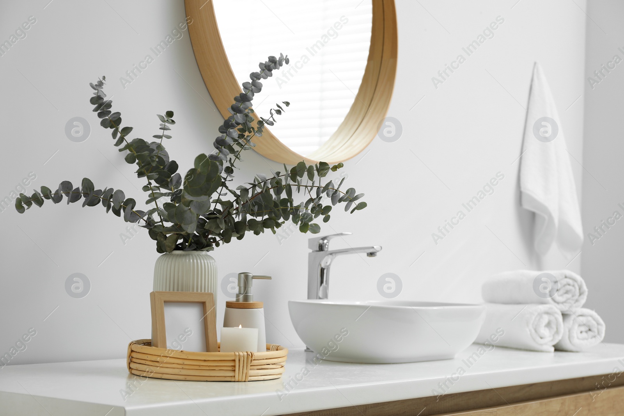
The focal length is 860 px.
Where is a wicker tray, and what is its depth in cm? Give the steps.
Location: (204, 363)
Edges: (127, 360), (283, 367)
Size in the image = √((283 − 127)² + (367 − 360)²) = 156 px
True size ≈ 28.8 cm
Distance from the camera = focal length × true size ÷ size in the image = 860 × 28.8 ÷ 156 = 158.8 cm
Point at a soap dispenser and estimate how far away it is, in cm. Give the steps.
Location: (246, 309)
Edges: (240, 273), (257, 350)
Size in the image = √((257 − 240)² + (350 − 273)²) = 79 px
True size ≈ 16.1 cm
Distance from the camera = focal length × true size ÷ size in the image = 860 × 16.1 ÷ 79 = 175.3 cm
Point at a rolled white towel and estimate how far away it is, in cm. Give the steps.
Location: (537, 289)
Edges: (482, 286), (586, 291)
Size in the image = √((586 − 482)² + (291 − 286)²) = 104 px
True size ≈ 28.7 cm
Distance from the camera = focal length × true size ÷ size in the image = 860 × 28.7 ÷ 104 = 237.3 cm
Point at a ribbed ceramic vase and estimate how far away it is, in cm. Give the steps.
Location: (186, 272)
Edges: (154, 271), (216, 274)
Size in the image = √((216 − 154)² + (274 − 271)²) = 62 px
True size ≈ 12.1 cm
Distance from the camera = focal length × true size ÷ size in the image = 860 × 12.1 ÷ 62 = 167.8 cm
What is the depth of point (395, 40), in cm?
245.1
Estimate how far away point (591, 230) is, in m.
3.290
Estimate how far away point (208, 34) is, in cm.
200.9
